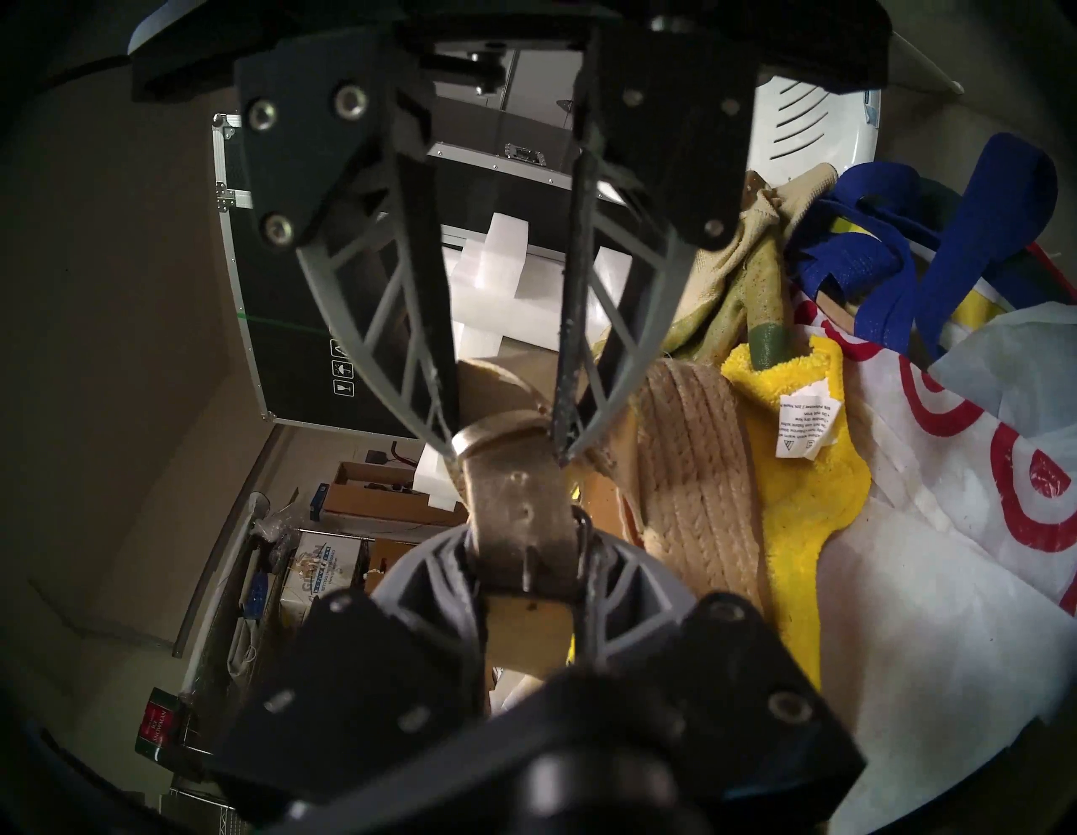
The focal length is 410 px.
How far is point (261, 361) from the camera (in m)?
1.297
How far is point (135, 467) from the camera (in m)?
2.227
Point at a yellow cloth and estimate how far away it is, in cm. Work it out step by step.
Position in the image: (809, 500)
Edge pixels: (761, 520), (866, 498)
Span in the image = √((866 − 761)² + (520 − 498)²) = 107 px
Physical span ≈ 3.8 cm
Depth = focal length × physical span ÷ span in the image = 410 × 3.8 ÷ 107 = 14.6 cm
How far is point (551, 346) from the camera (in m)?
0.889
